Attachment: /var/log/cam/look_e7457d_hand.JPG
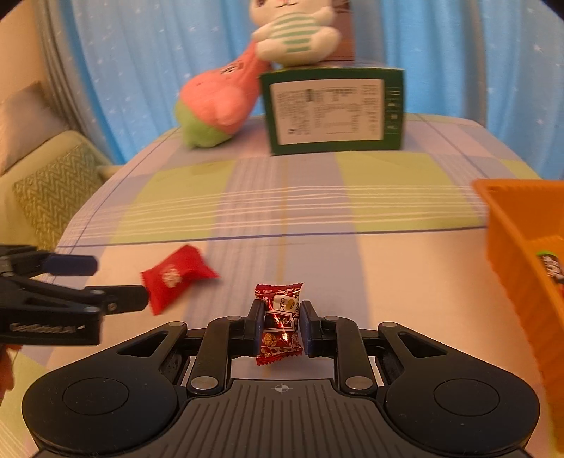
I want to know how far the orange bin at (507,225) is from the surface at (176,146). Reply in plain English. ~21.3 in
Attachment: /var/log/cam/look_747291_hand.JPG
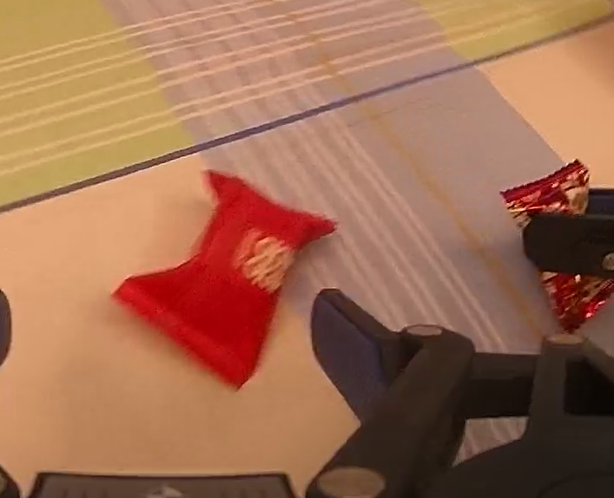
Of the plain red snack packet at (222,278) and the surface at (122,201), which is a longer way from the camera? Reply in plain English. The surface at (122,201) is further away.
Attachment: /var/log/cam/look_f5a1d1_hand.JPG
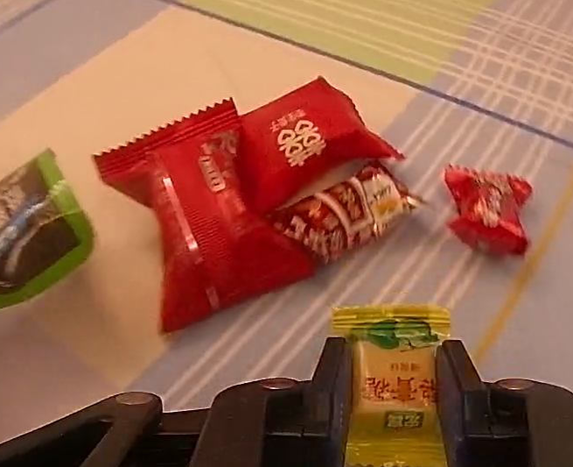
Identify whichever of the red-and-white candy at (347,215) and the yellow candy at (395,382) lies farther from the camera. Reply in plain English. The red-and-white candy is farther.
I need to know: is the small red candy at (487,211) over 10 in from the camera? no
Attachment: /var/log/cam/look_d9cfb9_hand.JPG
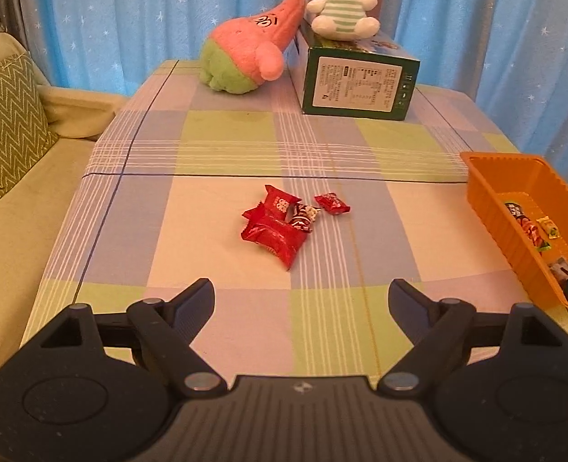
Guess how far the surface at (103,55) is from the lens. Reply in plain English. About 38.1 in from the camera.
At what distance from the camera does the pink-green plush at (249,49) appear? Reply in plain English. Depth: 20.9 in.
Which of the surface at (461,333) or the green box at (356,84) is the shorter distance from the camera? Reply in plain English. The surface at (461,333) is nearer.
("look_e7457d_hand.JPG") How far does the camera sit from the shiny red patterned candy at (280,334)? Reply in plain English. Maybe 5.0 in.
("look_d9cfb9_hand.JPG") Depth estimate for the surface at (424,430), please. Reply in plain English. It's 1.9 in away.
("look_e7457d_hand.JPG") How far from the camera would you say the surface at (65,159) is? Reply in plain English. 31.0 in.
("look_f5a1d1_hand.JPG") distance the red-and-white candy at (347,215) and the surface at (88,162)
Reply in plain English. Looks like 4.3 in.
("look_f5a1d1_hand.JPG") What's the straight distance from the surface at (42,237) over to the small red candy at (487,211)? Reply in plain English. Roughly 5.1 in.
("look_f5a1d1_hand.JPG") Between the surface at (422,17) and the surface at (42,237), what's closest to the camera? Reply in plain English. That would be the surface at (42,237).
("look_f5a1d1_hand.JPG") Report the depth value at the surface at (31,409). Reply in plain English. It's roughly 7.0 in from the lens.
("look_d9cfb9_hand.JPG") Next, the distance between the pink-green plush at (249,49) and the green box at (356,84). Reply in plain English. That's roughly 7.8 in.
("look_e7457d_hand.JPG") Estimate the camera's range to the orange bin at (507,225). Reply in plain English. Depth: 5.4 in.
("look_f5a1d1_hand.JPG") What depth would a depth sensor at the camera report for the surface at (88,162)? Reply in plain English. 9.8 in from the camera.
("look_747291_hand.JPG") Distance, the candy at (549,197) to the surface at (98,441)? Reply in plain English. It's about 6.2 in.
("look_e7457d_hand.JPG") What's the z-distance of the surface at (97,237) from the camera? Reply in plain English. That's 11.6 in.
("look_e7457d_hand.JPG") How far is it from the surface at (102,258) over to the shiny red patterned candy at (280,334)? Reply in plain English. Just about 10.0 in.
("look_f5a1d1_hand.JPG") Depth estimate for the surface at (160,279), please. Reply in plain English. It's 8.2 in away.
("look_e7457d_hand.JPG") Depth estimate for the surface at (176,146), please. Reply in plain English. Depth: 19.0 in.
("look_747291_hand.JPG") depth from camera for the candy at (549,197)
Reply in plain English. 8.1 in.
